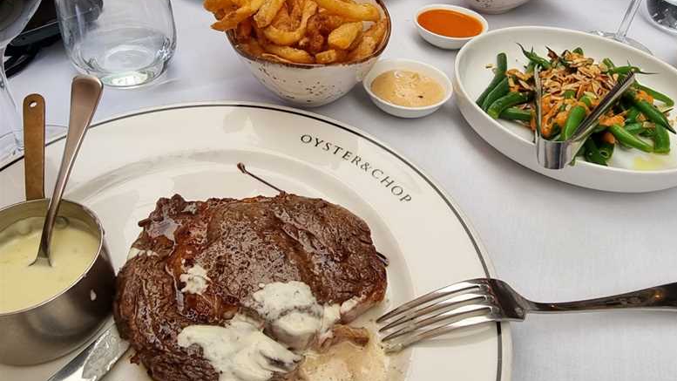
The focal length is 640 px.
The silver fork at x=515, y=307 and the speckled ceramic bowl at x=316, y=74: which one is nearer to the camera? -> The silver fork.
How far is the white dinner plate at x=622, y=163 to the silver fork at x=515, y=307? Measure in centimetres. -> 19.0 centimetres.
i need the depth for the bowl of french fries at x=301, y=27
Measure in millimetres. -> 493 millimetres.
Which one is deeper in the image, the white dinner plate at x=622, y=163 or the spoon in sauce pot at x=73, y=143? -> The white dinner plate.
